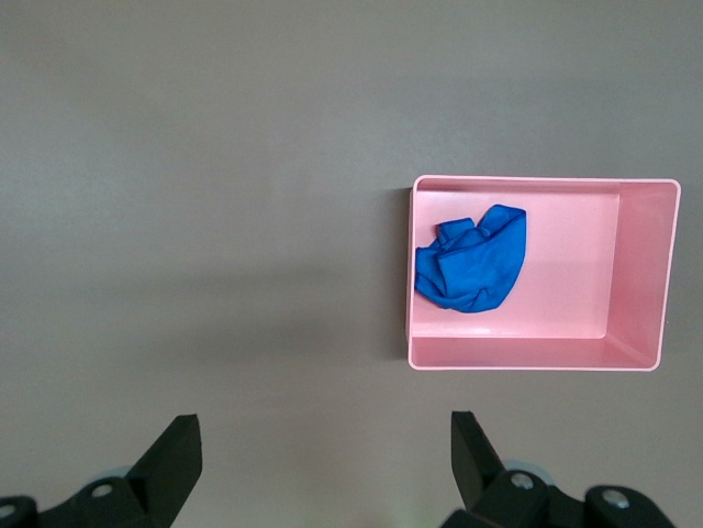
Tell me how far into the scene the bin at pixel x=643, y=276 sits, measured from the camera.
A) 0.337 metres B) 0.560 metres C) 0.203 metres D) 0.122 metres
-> B
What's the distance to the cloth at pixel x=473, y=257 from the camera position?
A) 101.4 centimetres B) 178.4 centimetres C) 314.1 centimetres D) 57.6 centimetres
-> D
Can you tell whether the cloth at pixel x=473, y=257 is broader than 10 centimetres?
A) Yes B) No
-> A
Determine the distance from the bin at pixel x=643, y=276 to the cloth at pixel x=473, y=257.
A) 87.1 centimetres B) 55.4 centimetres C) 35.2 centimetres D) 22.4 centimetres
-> D
